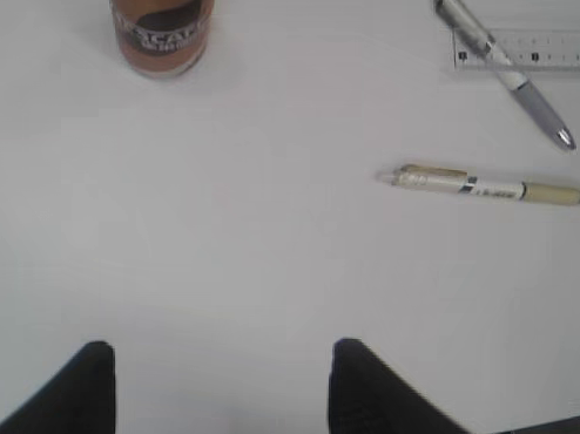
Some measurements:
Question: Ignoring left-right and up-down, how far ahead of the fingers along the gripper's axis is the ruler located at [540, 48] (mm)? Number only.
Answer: 308

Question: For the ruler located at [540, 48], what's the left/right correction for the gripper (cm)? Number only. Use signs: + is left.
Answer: -21.5

